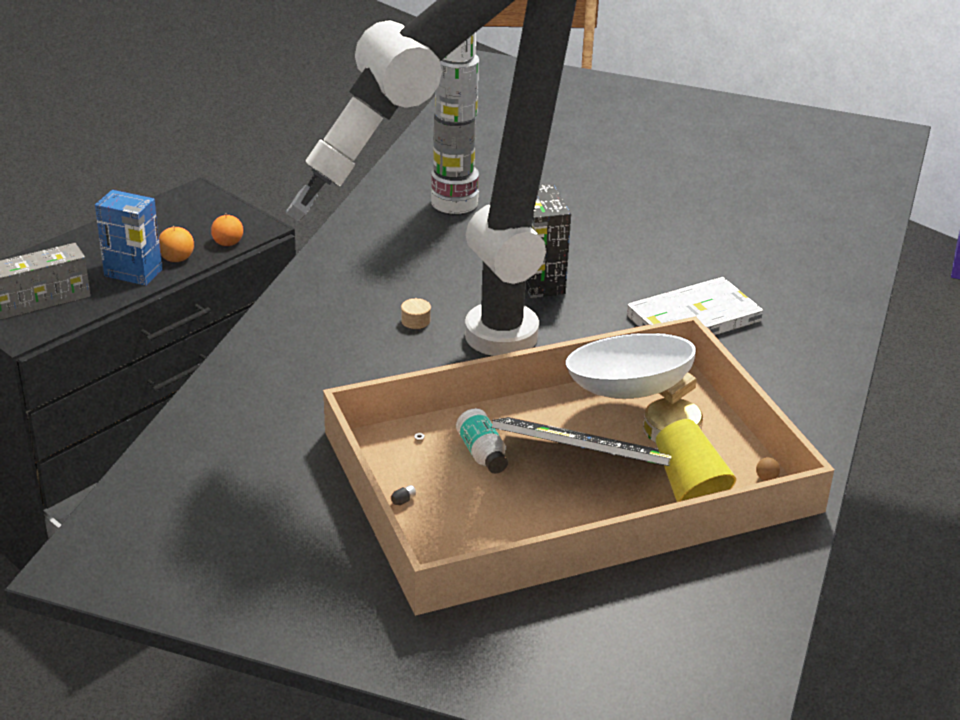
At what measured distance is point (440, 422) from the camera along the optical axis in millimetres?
2258

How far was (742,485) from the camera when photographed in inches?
84.94

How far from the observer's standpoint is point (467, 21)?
2089 mm

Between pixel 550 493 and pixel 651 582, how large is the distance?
212 mm

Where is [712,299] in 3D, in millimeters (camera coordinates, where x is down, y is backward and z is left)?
(-99, -2517, -381)

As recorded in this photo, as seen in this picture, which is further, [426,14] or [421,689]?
[426,14]

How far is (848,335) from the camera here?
2.481 metres

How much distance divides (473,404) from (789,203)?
870mm

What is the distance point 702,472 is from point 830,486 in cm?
18.8

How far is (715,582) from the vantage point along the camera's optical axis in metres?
1.998

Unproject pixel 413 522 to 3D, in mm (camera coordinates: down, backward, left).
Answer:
(220, -2074, 90)

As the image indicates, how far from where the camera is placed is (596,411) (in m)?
2.290

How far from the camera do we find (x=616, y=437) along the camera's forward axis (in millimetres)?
2240

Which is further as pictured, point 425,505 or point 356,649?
point 425,505

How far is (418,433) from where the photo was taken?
2235 mm

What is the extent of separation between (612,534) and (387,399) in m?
0.429
